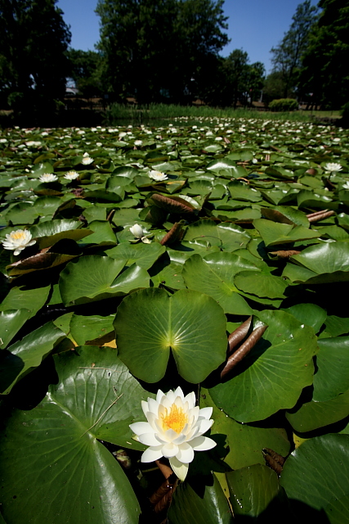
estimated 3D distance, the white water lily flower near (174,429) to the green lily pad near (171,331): 5.4 inches
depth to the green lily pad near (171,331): 19.5 inches
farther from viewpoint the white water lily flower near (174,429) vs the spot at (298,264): The spot at (298,264)
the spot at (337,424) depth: 18.6 inches
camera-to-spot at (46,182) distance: 28.5 inches
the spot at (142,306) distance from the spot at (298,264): 10.7 inches
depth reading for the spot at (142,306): 19.5 inches
